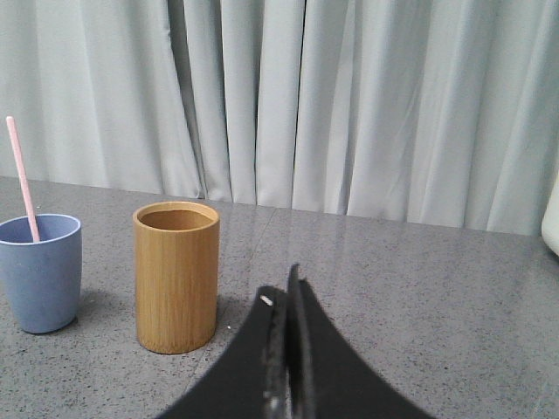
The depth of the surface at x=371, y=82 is 0.747 metres.
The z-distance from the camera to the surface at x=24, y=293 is 0.414 metres.
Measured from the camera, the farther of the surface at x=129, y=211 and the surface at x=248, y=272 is the surface at x=129, y=211.
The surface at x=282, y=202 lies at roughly 0.844 metres from the camera.
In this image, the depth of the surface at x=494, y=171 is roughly 0.777 metres.
